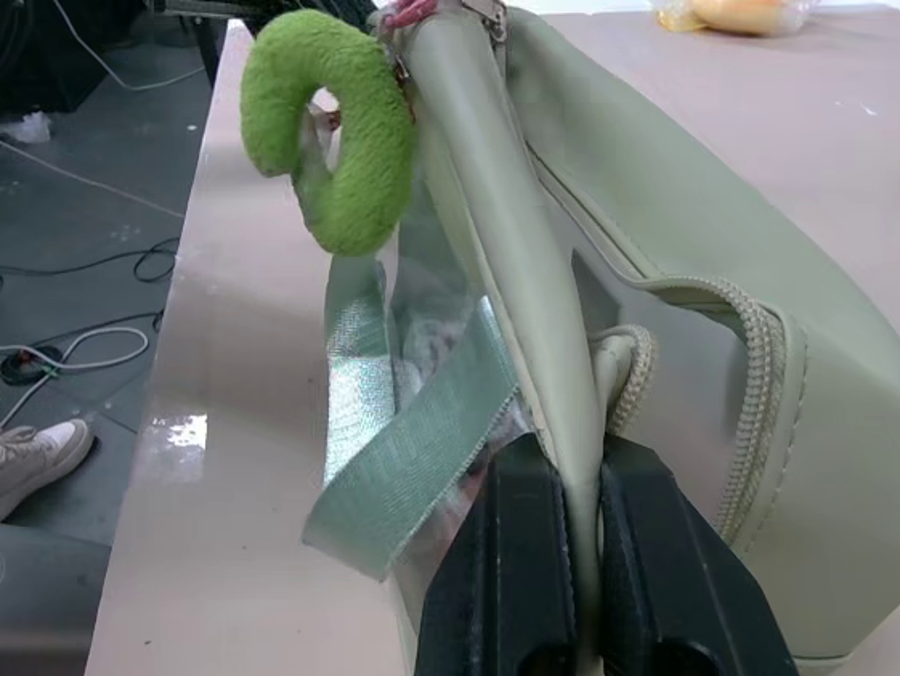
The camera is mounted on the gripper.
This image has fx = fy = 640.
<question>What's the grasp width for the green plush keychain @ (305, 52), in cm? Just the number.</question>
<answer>5.0</answer>
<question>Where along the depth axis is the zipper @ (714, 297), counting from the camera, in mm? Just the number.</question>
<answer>96</answer>
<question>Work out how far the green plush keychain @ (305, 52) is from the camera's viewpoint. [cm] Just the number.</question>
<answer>14.0</answer>
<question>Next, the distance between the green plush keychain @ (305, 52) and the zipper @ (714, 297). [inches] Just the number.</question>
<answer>4.2</answer>
